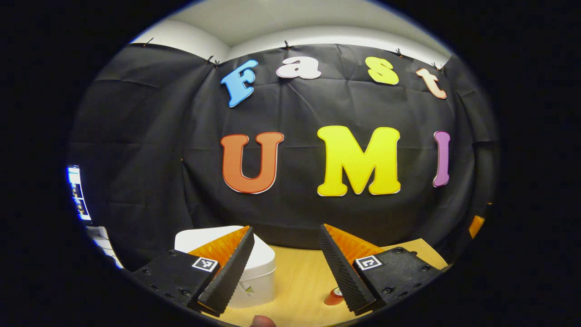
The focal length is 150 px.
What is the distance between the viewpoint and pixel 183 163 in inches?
26.53

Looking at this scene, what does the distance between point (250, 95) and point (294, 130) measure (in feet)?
1.171

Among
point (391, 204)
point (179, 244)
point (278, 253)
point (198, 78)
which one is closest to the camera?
point (179, 244)

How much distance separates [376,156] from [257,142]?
1.671ft

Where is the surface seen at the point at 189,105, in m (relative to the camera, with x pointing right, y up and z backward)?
(-0.631, 0.440, -0.663)

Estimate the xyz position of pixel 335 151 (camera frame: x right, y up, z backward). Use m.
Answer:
(0.173, 0.069, -0.538)

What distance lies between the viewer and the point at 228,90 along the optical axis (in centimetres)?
69.7

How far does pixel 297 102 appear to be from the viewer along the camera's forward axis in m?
0.607

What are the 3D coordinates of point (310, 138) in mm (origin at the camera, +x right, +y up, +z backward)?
(81, 133, -571)

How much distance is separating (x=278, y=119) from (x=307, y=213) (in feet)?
1.572

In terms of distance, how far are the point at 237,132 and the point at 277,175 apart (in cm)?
31.8

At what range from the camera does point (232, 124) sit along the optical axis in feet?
2.207

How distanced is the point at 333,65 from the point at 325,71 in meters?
0.081

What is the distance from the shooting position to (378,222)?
0.488m

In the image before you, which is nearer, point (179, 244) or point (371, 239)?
point (179, 244)

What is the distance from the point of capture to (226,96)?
703mm

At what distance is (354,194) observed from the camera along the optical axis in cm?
51.8

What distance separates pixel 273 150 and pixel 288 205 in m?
0.265

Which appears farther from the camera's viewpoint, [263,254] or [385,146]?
[385,146]

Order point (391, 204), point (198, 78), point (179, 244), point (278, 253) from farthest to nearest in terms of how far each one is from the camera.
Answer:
point (198, 78) > point (278, 253) > point (391, 204) > point (179, 244)

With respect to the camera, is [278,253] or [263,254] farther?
[278,253]

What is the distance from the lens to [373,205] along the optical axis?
0.497 m

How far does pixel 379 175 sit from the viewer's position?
494 mm
